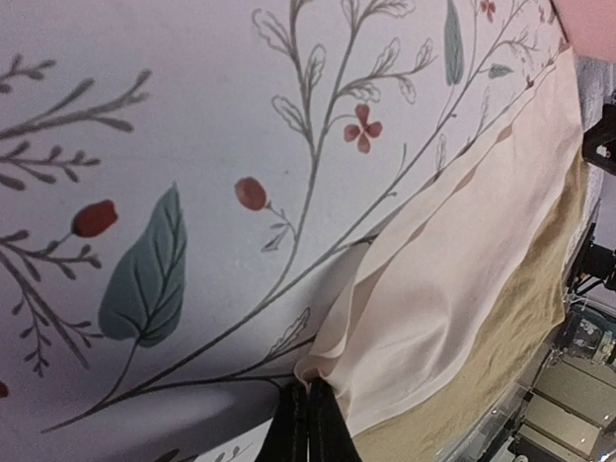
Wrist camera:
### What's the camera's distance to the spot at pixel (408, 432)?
17.1 cm

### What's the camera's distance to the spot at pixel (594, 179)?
42.4 cm

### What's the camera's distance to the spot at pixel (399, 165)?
9.1 cm

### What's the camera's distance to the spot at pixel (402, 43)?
7.9 cm

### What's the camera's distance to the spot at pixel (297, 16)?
6.0 cm

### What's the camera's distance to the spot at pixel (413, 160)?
9.5 cm

